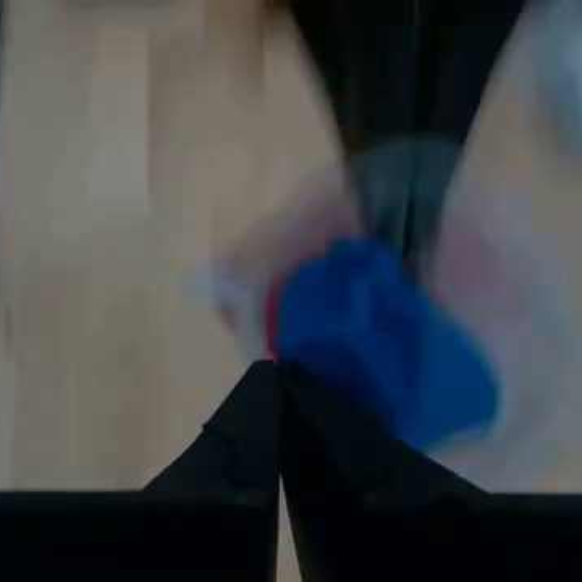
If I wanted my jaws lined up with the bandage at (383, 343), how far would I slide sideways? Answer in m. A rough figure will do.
Something like 0.02m right.
